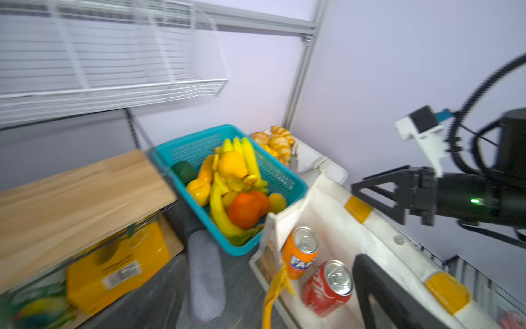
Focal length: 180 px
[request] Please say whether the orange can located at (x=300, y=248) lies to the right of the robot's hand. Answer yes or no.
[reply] Yes.
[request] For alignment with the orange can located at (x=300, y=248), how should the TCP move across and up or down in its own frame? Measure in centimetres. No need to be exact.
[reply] right by 7, then down by 20
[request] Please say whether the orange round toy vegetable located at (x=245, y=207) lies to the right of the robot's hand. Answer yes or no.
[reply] No.
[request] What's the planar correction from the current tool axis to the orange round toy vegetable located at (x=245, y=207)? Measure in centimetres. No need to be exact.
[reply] left by 4, then down by 18
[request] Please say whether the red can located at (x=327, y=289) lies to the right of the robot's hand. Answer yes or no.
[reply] Yes.
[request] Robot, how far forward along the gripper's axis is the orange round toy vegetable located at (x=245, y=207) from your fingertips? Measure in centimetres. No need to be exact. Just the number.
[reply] 26
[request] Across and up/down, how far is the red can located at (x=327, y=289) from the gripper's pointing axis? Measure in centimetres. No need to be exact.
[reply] right by 11, then down by 23
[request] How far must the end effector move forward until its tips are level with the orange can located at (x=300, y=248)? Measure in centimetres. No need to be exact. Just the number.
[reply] 18
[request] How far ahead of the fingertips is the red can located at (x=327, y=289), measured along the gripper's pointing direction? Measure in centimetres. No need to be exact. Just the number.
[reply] 13
